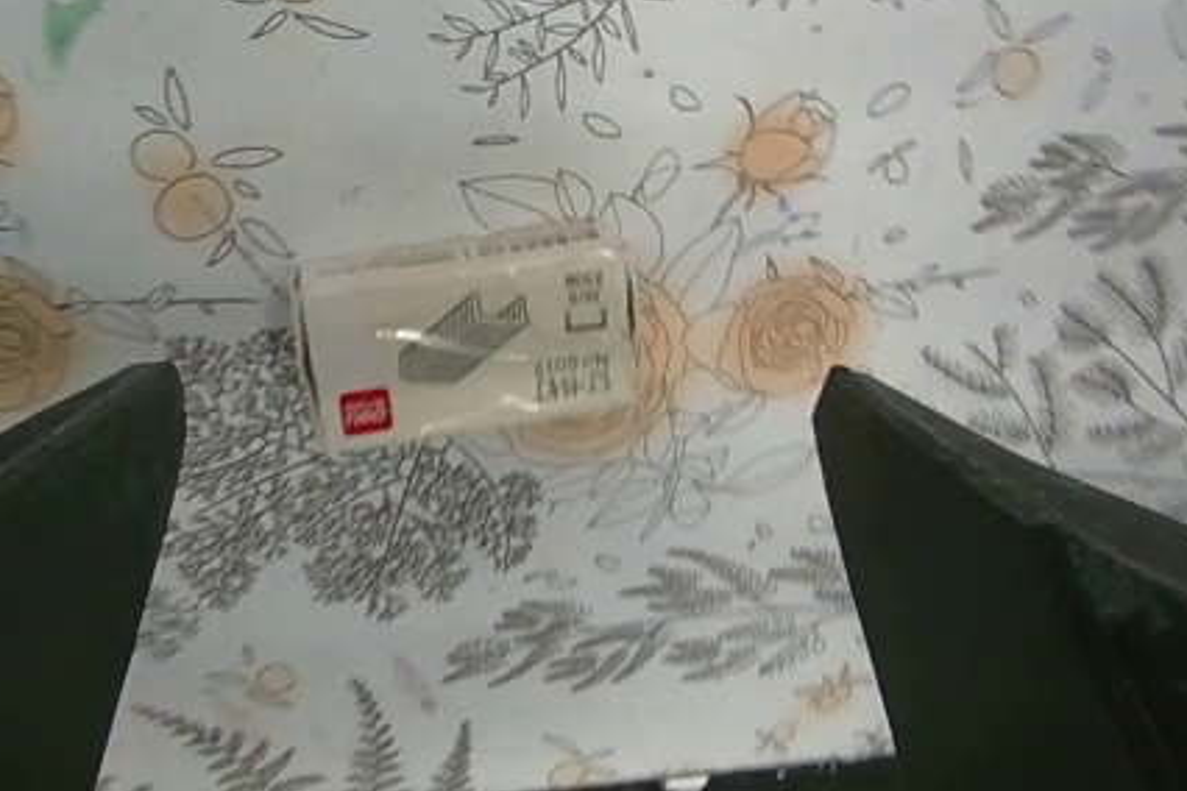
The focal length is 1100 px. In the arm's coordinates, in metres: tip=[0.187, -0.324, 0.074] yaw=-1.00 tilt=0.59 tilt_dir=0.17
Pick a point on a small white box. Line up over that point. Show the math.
Small white box: at (505, 327)
Spot straight below the gripper: (451, 310)
Offset right in the picture ≈ 0.009 m
Offset up in the picture ≈ -0.004 m
Picture right, in the arm's axes = (cos(yaw), sin(yaw)) = (cos(-1.00), sin(-1.00)) = (0.540, -0.841)
Picture up, in the arm's axes = (-sin(yaw), cos(yaw)) = (0.841, 0.540)
Move = offset right * picture right + offset up * picture up = 0.009 * (0.540, -0.841) + (-0.004) * (0.841, 0.540) = (0.001, -0.010) m
New position = tip + move = (0.187, -0.324) + (0.001, -0.010) = (0.188, -0.334) m
Distance to move = sqrt(0.001^2 + (-0.010)^2) = 0.010 m
Lined up to begin with (within 0.02 m)? 0.010 < 0.02, so yes
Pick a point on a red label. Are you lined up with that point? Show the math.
Red label: at (369, 410)
Spot straight below the gripper: (451, 310)
Offset right in the picture ≈ -0.014 m
Offset up in the picture ≈ -0.017 m
Picture right, in the arm's axes = (cos(yaw), sin(yaw)) = (cos(-1.00), sin(-1.00)) = (0.540, -0.841)
Picture up, in the arm's axes = (-sin(yaw), cos(yaw)) = (0.841, 0.540)
Move = offset right * picture right + offset up * picture up = -0.014 * (0.540, -0.841) + (-0.017) * (0.841, 0.540) = (-0.022, 0.003) m
New position = tip + move = (0.187, -0.324) + (-0.022, 0.003) = (0.165, -0.321) m
Distance to move = sqrt((-0.022)^2 + 0.003^2) = 0.022 m
Lined up (within 0.02 m)? 0.022 >= 0.02, so no
